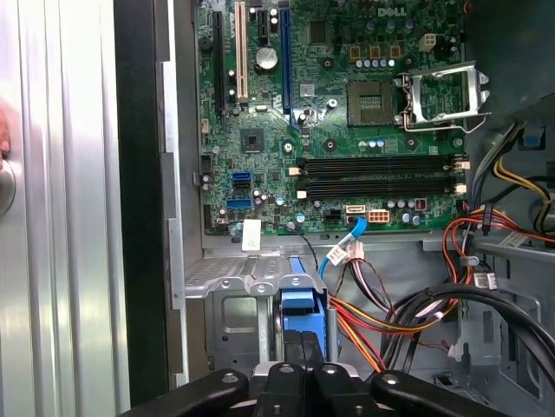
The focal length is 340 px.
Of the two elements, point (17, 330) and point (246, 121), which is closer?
point (246, 121)

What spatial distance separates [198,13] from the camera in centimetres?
31.4

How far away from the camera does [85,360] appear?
13.29 inches

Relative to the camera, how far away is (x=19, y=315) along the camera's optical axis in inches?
13.20

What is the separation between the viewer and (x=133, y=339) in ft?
0.529

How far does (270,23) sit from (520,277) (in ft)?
0.962

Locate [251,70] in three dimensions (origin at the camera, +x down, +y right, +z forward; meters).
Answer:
(-0.130, -0.024, 0.313)

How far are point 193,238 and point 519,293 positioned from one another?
0.257 meters

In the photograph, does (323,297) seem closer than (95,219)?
Yes

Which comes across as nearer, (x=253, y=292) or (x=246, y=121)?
(x=253, y=292)

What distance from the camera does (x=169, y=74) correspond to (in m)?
0.166

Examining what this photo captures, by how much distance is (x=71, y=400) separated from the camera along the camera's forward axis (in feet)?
1.107

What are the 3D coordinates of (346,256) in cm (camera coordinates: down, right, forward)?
(4.0, 6.4, 31.7)

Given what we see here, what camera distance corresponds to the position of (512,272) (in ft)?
0.850

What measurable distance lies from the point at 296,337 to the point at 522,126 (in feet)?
0.956

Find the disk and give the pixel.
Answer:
[302, 306]

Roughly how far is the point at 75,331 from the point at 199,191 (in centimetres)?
18.9

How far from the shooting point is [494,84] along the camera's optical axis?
0.922ft
